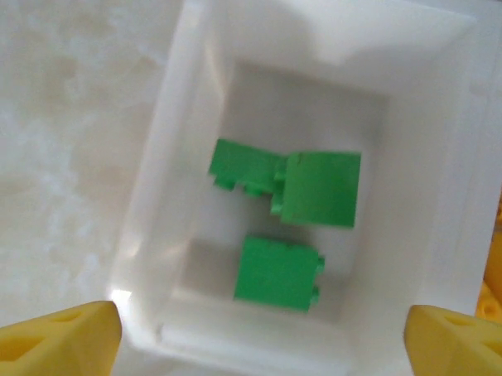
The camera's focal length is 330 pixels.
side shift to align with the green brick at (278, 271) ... 8 mm to the right
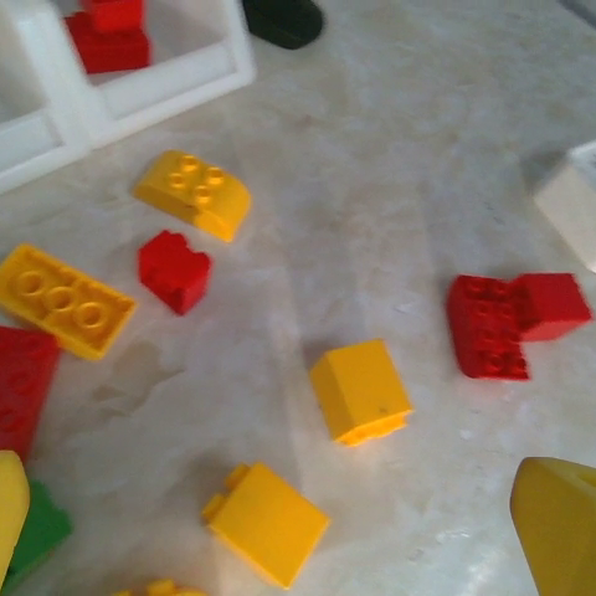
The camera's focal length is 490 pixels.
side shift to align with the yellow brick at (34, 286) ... 112 mm to the left
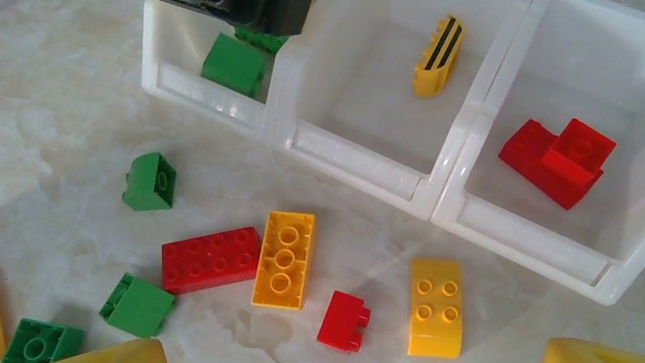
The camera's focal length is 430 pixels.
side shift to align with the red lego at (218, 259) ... 87 mm to the left
